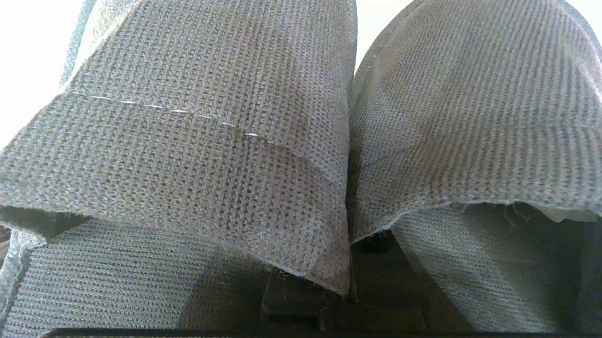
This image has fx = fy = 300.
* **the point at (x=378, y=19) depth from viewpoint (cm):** 36.0
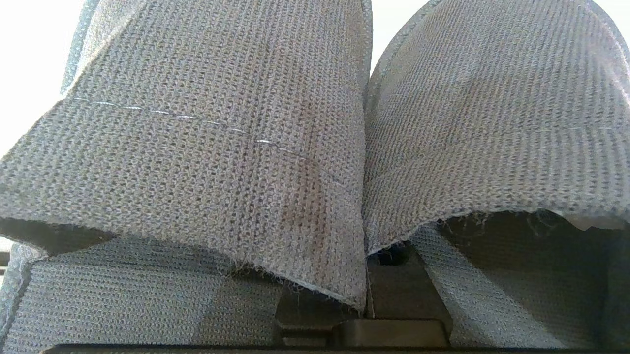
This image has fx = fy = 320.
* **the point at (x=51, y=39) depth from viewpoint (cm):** 48.5
